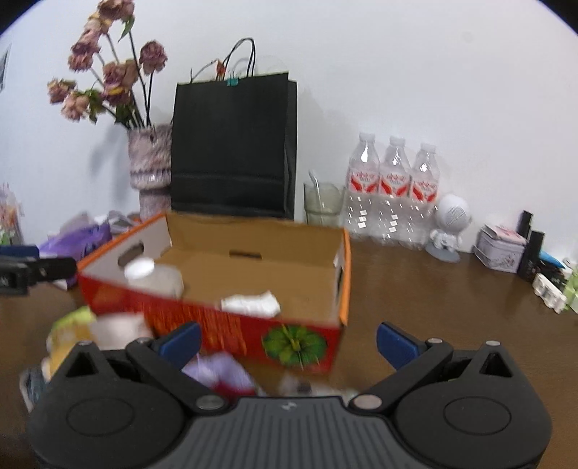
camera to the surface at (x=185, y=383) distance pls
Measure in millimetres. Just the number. 62
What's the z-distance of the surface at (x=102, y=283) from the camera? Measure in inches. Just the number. 9.8
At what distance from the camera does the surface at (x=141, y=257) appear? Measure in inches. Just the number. 15.6
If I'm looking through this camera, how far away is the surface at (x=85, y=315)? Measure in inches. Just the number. 10.3
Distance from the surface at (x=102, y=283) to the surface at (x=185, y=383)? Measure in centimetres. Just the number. 26.1
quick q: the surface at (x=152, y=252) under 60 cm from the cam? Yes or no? yes
